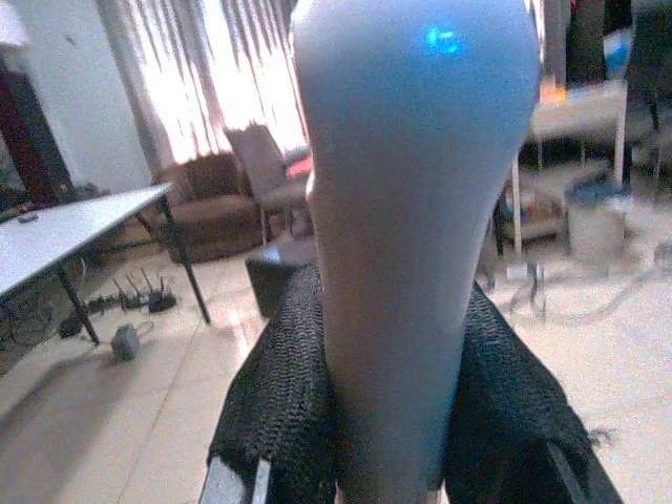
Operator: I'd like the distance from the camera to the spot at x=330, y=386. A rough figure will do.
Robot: about 6 cm
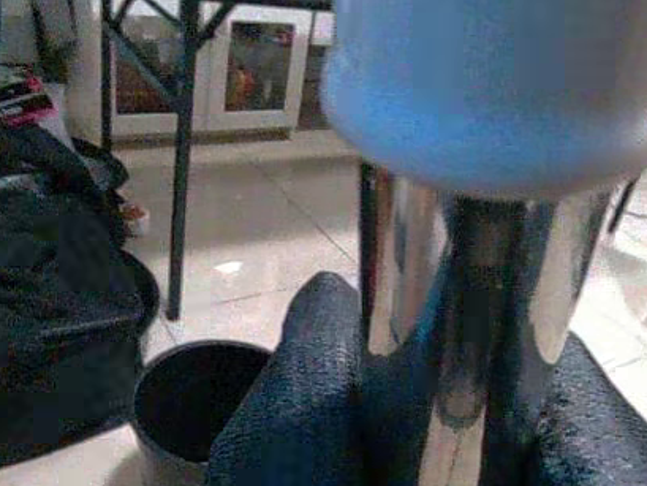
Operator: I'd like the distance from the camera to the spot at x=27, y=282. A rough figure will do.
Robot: about 101 cm
